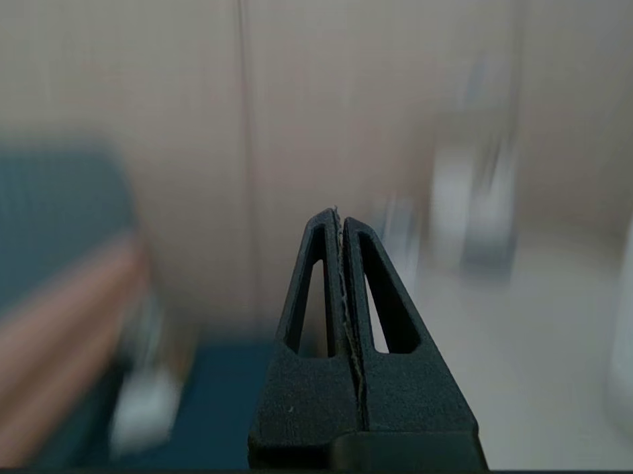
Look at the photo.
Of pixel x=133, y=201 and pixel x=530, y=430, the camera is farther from pixel x=133, y=201.
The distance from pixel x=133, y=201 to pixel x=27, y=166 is 45 centimetres.
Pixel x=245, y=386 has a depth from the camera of 119 centimetres.
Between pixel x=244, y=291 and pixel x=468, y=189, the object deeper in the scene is pixel x=244, y=291.
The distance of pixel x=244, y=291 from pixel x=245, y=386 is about 40 centimetres.
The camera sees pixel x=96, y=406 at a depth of 106 centimetres.
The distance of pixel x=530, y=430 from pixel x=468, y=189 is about 72 centimetres.
